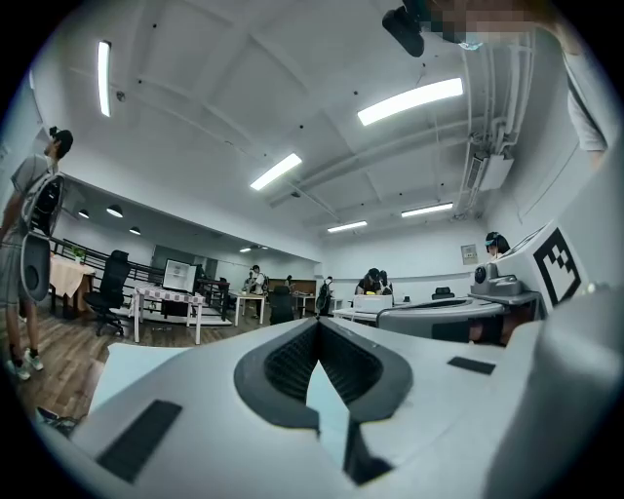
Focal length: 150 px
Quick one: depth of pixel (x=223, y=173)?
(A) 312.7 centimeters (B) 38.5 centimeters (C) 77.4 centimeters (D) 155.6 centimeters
(A) 312.7 centimeters
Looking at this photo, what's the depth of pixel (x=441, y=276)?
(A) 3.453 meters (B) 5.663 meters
(A) 3.453 meters
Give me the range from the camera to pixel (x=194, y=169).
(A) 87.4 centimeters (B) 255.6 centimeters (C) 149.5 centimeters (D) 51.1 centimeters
(B) 255.6 centimeters
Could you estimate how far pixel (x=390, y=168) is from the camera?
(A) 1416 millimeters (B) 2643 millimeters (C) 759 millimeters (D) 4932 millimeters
(B) 2643 millimeters
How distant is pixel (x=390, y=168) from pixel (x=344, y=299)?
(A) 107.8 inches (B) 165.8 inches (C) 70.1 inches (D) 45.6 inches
(B) 165.8 inches
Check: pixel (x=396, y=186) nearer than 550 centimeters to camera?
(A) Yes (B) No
(A) Yes
